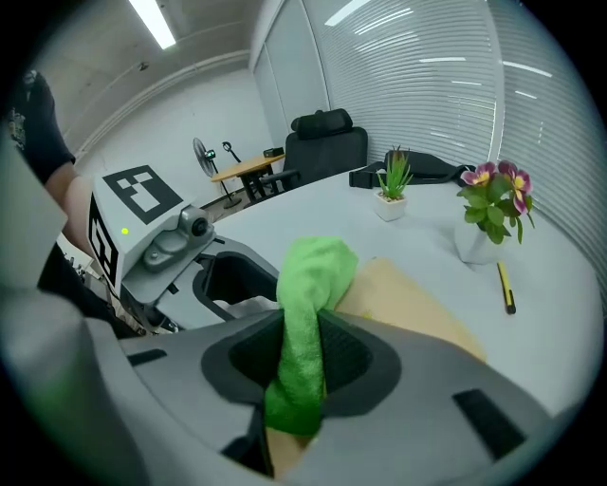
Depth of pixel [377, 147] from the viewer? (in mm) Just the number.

734

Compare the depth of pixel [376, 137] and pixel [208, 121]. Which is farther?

pixel [208, 121]

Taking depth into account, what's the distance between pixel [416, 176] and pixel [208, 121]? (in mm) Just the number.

3402

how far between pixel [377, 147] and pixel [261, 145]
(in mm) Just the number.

2664

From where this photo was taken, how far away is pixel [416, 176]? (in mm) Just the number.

367

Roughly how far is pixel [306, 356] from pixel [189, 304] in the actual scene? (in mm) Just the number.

93

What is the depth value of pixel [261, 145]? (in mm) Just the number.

2581

